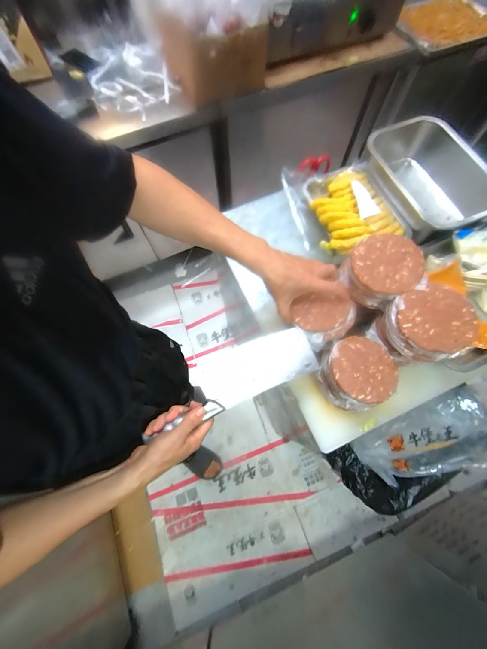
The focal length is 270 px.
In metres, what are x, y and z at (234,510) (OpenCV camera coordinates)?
(-0.037, 0.786, 1.124)

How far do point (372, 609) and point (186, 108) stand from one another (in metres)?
1.659

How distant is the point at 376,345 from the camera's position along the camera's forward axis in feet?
1.437

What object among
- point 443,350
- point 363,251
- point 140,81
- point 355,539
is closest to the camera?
point 443,350

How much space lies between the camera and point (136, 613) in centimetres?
98.7

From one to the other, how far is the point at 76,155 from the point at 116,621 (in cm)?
146.3

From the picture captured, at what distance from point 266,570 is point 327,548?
26.2cm

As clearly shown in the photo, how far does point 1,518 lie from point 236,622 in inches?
40.10

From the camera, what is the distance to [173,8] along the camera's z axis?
776 mm

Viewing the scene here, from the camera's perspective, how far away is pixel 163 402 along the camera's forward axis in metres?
0.468

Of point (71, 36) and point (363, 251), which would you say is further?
point (71, 36)

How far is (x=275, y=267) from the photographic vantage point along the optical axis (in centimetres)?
40.9

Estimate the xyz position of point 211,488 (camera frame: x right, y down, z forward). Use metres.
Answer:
(-0.137, 0.702, 1.135)

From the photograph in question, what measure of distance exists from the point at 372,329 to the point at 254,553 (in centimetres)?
108.6

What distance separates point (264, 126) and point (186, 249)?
75.5 cm

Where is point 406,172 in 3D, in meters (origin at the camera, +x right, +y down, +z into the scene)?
(0.450, -0.419, 0.733)

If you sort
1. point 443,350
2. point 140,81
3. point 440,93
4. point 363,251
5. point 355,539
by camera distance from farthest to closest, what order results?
point 440,93 → point 355,539 → point 140,81 → point 363,251 → point 443,350

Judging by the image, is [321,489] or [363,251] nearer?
[363,251]

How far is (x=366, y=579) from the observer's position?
920mm

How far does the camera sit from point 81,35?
879mm

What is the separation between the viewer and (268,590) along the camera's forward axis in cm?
98.9

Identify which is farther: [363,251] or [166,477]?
[166,477]

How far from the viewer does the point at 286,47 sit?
87.9 cm
